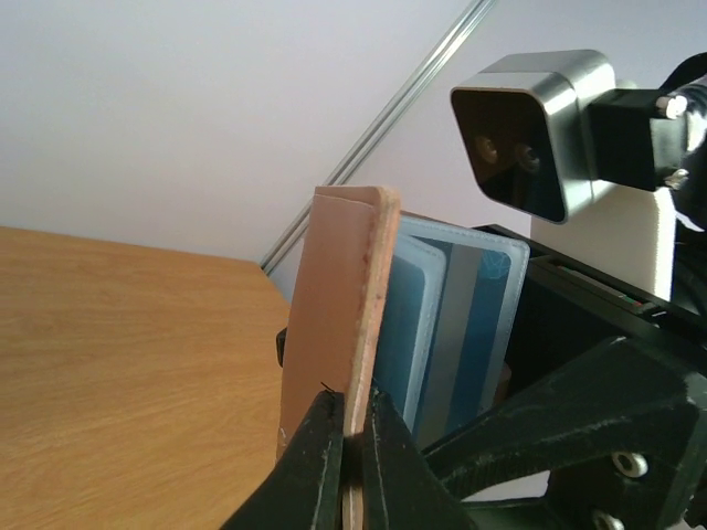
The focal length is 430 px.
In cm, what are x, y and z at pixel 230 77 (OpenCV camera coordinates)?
(-17.4, -26.8, 62.6)

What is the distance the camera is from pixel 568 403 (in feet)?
0.31

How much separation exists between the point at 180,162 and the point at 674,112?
67.7 cm

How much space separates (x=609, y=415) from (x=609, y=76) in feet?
0.26

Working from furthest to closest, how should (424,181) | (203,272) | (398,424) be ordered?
1. (424,181)
2. (203,272)
3. (398,424)

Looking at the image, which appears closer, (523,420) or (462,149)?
(523,420)

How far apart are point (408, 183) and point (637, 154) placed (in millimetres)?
789

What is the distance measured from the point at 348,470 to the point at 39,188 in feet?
2.10

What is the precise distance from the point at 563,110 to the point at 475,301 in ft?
0.18

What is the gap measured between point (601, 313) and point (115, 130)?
622 mm

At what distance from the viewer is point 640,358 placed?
0.10 meters

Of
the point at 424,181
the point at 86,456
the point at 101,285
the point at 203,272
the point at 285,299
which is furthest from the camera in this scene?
the point at 285,299

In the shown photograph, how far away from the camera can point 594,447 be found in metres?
0.09

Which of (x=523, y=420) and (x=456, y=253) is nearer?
(x=523, y=420)

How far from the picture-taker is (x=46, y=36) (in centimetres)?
45.3

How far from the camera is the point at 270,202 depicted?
2.876 ft

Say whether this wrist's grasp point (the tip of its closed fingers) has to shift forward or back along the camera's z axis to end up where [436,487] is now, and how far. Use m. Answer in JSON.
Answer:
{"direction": "back", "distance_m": 0.038}

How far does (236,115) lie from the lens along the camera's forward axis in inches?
26.72

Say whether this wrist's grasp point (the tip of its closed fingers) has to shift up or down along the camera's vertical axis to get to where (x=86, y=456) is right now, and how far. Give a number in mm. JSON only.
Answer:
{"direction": "down", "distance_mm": 151}

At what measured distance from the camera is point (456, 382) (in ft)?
0.42

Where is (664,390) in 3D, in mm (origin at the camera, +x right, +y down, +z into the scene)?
(66, 27, 90)

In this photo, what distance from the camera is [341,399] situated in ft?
0.29

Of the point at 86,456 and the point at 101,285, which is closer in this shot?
the point at 86,456

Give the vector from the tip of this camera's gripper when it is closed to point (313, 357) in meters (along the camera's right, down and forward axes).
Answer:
(-0.010, -0.008, 0.020)

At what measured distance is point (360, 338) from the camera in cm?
8.8

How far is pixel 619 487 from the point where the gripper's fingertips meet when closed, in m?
0.07

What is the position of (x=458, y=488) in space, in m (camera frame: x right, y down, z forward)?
(0.023, 0.048, 0.091)
